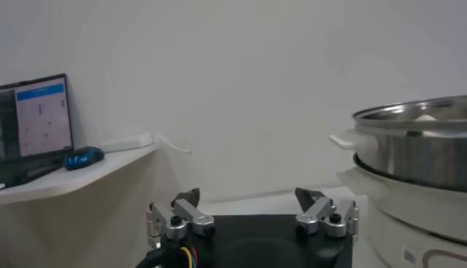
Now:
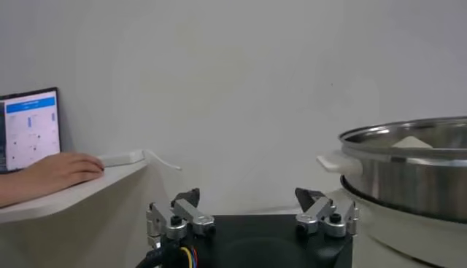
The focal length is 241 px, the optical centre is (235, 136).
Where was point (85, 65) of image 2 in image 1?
[91, 50]
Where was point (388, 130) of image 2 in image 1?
[404, 110]
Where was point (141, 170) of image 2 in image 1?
[149, 155]
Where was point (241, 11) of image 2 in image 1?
out of view
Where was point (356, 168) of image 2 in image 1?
[371, 144]
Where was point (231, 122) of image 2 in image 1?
[240, 106]
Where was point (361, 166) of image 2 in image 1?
[376, 142]
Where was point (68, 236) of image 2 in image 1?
[83, 220]
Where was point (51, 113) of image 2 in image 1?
[61, 100]
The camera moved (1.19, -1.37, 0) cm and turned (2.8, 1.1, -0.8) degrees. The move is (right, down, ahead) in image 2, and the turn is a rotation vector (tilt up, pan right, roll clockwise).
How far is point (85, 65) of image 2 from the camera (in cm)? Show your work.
Same point in image 1: (91, 50)
Lens distortion: small
Corrected for the turn = (91, 50) rotated by (-2.8, -1.1, 0.8) degrees = (88, 60)
Shift in y = 60 − 65 = -5 px, too small to triangulate
Estimated depth ≈ 68.1 cm
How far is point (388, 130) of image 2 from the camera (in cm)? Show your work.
Same point in image 1: (404, 110)
Lens distortion: small
Corrected for the turn = (404, 110) rotated by (-2.8, -1.1, 0.8) degrees = (397, 124)
Shift in x = 397 − 388 = 9 px, too small to triangulate
Estimated depth ≈ 45.0 cm
